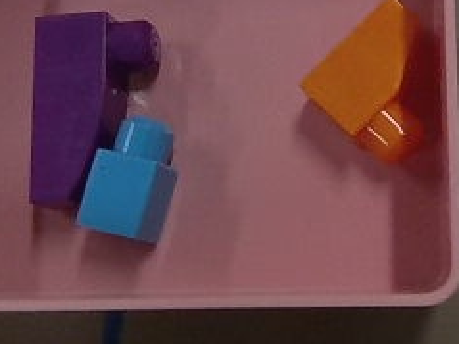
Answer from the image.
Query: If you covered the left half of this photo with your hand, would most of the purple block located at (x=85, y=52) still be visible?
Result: No.
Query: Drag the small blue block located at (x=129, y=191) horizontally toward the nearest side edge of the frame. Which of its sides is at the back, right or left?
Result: Right.
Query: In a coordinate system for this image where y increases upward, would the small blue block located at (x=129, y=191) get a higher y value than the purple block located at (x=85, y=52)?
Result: No.
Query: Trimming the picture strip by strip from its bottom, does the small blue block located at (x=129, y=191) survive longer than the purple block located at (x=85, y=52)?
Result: No.
